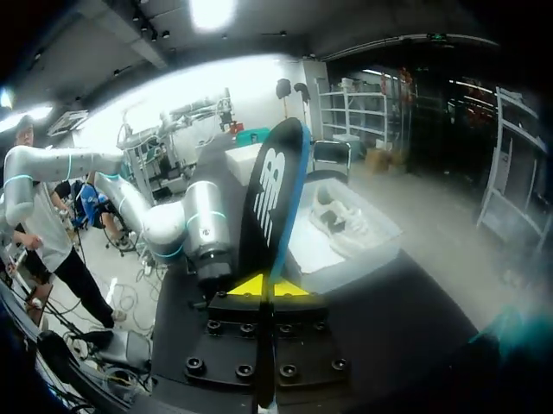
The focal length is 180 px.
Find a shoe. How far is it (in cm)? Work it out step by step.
Pixel: (344, 223)
Edge pixels: (330, 238), (356, 207)
Apparent span = √((356 - 330)² + (238 - 207)²) = 40 px
Real span ≈ 11.2 cm
Distance from the camera = focal length · real span / apparent span = 180 · 11.2 / 40 = 50.4 cm
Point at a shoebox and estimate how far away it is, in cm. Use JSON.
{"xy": [309, 254], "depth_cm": 48.1}
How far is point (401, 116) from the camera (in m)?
2.128
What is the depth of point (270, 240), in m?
0.115
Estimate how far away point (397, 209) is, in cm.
181.8
